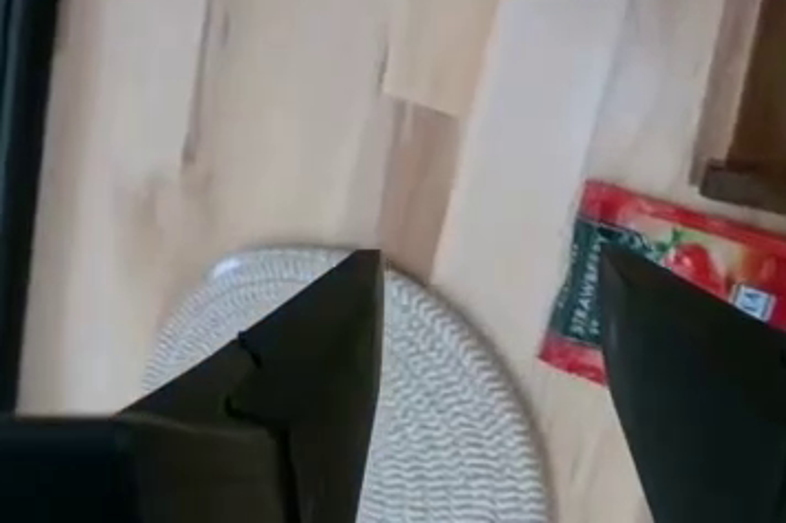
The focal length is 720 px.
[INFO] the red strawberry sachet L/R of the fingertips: right
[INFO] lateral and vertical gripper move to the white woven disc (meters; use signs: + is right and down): [0.00, 0.15]
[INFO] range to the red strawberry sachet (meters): 0.21
